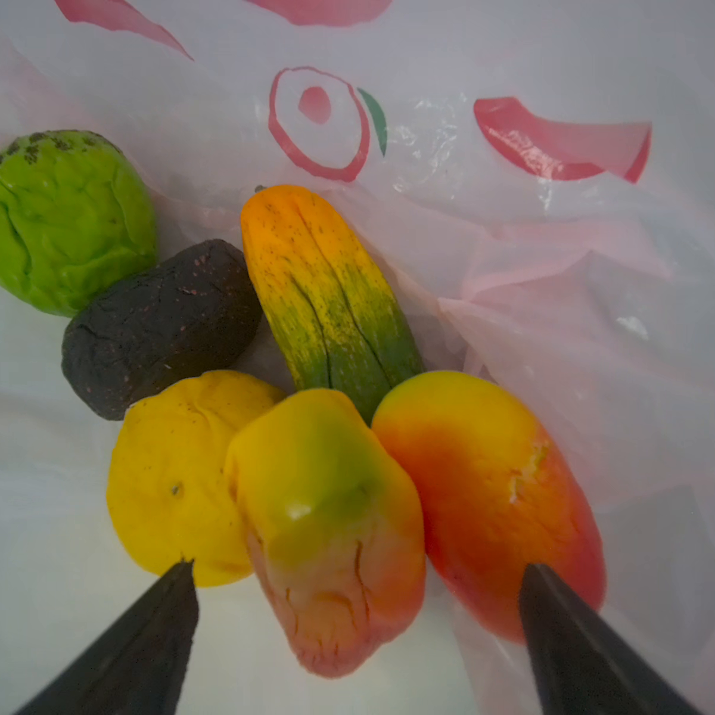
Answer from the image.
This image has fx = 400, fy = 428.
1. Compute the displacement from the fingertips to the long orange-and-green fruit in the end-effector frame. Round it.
The long orange-and-green fruit is 1 centimetre left, 4 centimetres up and 8 centimetres forward.
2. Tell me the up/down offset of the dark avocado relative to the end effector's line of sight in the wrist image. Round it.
3 centimetres up relative to the gripper axis.
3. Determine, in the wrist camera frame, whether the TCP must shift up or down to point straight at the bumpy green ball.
Head up to aim at the bumpy green ball.
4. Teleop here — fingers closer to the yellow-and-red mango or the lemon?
It would be the yellow-and-red mango.
